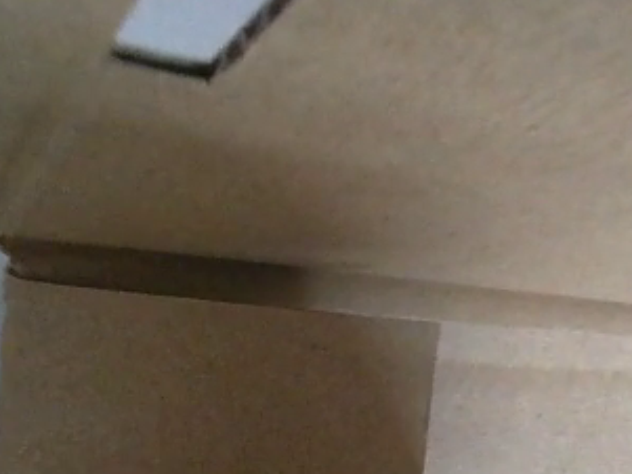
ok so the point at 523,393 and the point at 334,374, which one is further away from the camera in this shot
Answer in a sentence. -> Depth comparison of the point at 523,393 and the point at 334,374: the farther is the point at 523,393.
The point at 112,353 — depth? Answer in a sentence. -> The range from the camera to the point at 112,353 is 9.7 cm.
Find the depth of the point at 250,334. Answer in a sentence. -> The estimated depth of the point at 250,334 from the camera is 9.9 cm.
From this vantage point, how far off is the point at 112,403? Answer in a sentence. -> The photo places the point at 112,403 at a depth of 9.6 cm.
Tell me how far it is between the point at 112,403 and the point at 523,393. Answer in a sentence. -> A straight line from the point at 112,403 to the point at 523,393 would be 6.4 cm long.
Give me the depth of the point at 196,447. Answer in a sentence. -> The camera is separated from the point at 196,447 by 9.7 cm.
